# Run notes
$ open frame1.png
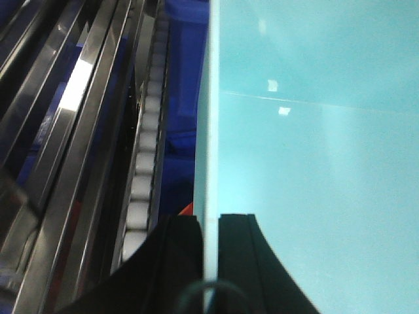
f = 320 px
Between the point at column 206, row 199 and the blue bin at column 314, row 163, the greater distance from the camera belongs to the blue bin at column 314, row 163.
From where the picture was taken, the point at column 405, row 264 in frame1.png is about 21 cm away.
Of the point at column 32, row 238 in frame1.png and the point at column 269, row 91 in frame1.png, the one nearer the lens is the point at column 269, row 91 in frame1.png.
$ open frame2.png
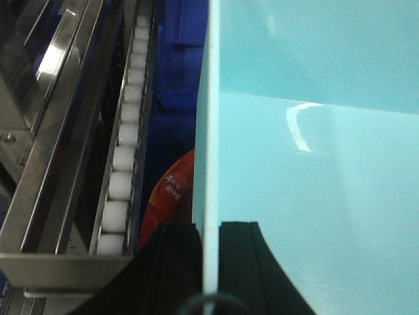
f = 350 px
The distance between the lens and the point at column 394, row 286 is 21 cm.
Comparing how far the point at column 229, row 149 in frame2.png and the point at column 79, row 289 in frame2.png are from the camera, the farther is the point at column 79, row 289 in frame2.png.
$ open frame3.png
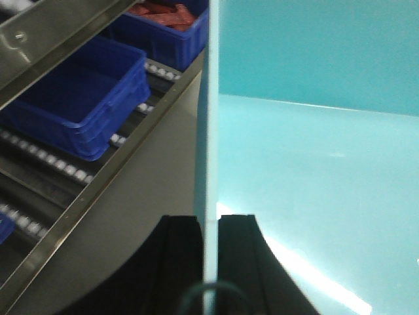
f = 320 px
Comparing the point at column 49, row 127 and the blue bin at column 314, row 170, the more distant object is the point at column 49, row 127.
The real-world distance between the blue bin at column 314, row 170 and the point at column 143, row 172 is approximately 99 cm.
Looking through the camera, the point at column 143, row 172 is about 117 cm away.
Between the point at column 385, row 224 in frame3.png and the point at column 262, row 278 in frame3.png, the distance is 18 cm.
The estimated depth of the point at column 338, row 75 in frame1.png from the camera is 22 cm.
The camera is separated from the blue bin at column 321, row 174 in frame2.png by 23 cm.
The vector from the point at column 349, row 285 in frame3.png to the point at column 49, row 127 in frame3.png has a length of 79 cm.
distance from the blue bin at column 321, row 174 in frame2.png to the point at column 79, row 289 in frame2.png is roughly 25 cm
